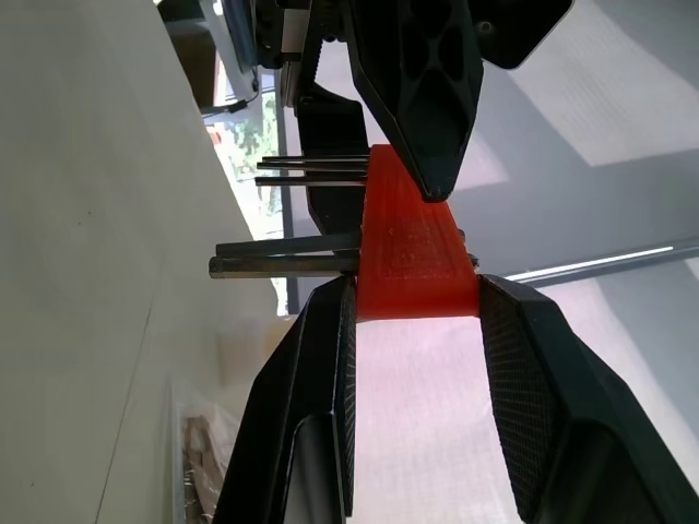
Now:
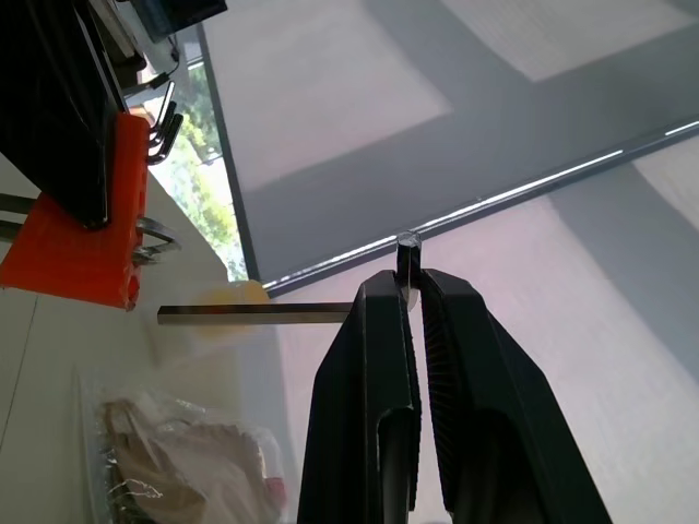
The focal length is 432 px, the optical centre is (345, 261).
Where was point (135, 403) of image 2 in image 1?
[210, 423]
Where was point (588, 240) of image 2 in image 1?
[632, 329]
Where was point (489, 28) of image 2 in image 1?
[553, 110]
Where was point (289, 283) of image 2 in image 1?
hidden
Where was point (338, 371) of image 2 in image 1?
on the gripper
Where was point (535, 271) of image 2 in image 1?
hidden
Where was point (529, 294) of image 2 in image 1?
hidden
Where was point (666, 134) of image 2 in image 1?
out of view
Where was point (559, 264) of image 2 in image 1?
[601, 348]
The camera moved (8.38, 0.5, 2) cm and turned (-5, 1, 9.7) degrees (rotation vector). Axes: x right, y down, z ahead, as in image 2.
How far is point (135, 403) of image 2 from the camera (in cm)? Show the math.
Match in image 1: (210, 423)
Lens distortion: small
Corrected for the turn = (210, 423) rotated by (5, -1, -9.7) degrees = (231, 402)
Disparity in x = 231 - 135 = 96 px
Pixels from centre = 231 - 345 = -114 px
Depth = (focal length · move right - pixels from centre · move ahead) / disparity = (432 · 8.38 - (-114) · 2) / 96 = (3620.16 - (-228)) / 96 = 3848.16 / 96 = 40.1 cm
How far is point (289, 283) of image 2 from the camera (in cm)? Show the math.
Match in image 1: hidden, so can't triangulate
Depth ≈ 91.0 cm
